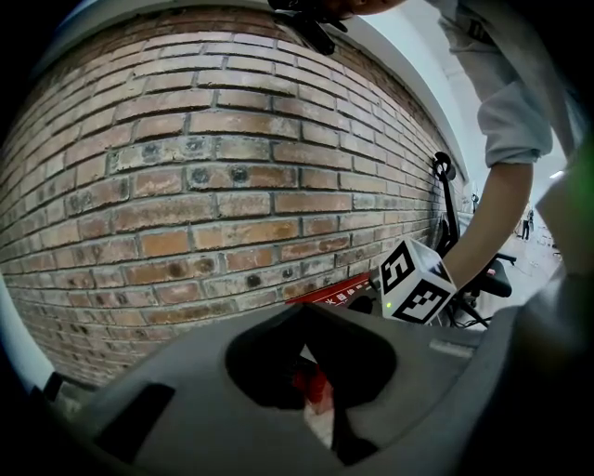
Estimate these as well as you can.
the brick wall at (x=214, y=185) z distance from camera (mm) = 242
more remote of the surface at (x=319, y=234) and the surface at (x=223, y=285) = surface at (x=319, y=234)
closest between the surface at (x=309, y=203) and the surface at (x=238, y=147) = surface at (x=238, y=147)
distance from camera to the surface at (x=309, y=299) (mm) = 350
measured distance the brick wall at (x=214, y=185) to the surface at (x=329, y=211) (mm) = 282
the surface at (x=362, y=142) z distance from camera (mm) = 376
the surface at (x=329, y=211) observed depth (mm) = 373
